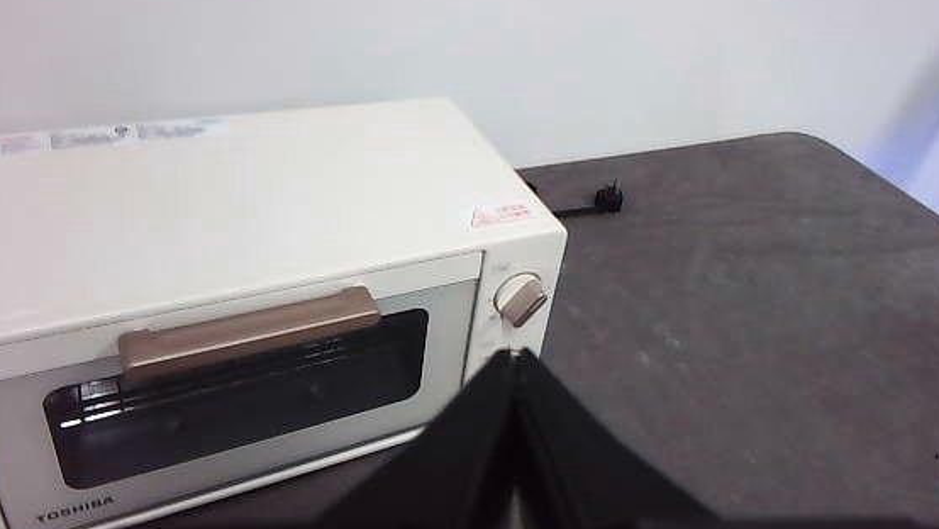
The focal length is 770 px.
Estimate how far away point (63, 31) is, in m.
0.66
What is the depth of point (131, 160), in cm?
51.1
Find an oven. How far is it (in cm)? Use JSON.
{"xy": [227, 297], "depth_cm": 42.0}
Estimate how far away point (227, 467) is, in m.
0.51
